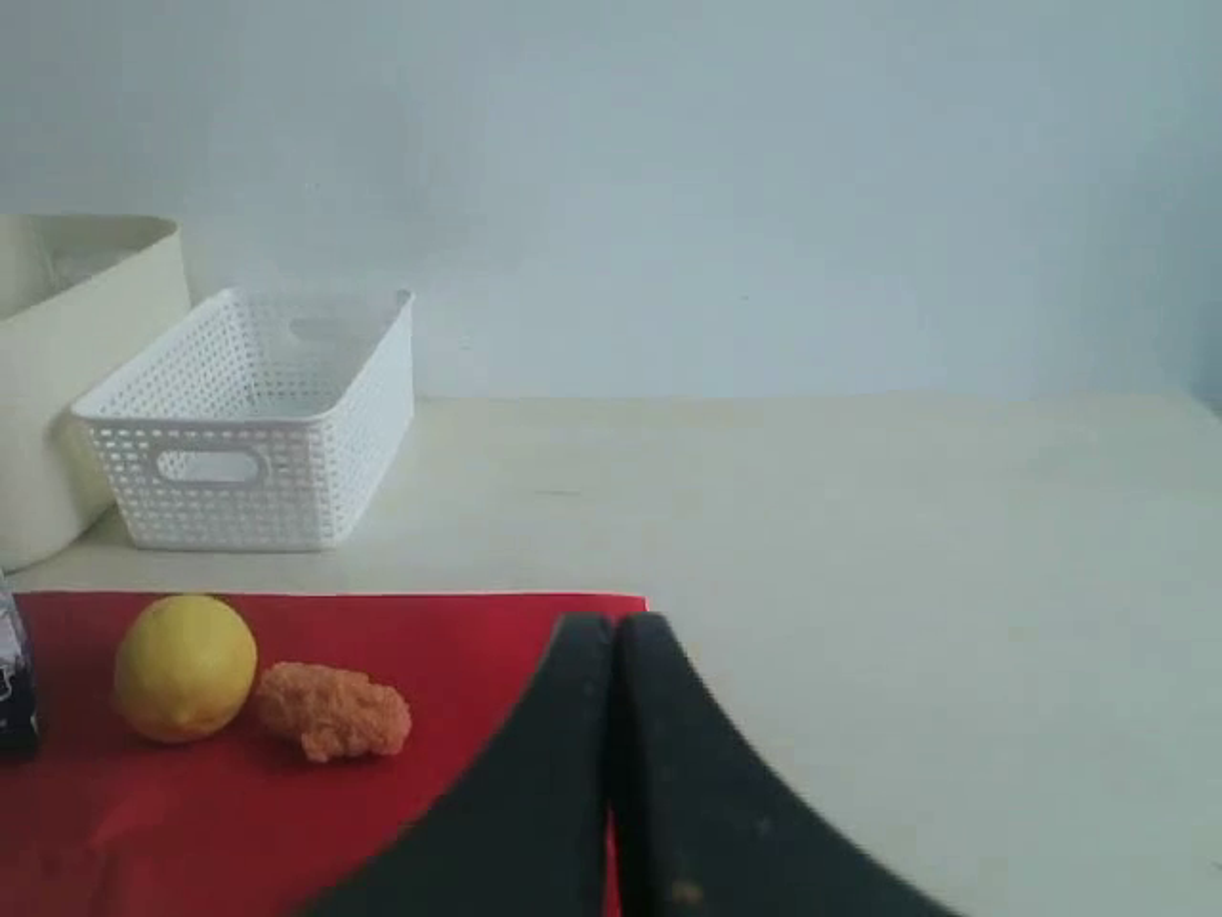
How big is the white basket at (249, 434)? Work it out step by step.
True size ≈ 21.1 cm
Opposite edges: (79, 419), (409, 423)
Size in pixels = √((409 − 79)² + (423 − 419)²) = 330 px
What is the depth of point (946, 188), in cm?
64.1
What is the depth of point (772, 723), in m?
0.42
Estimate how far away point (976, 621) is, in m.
0.48
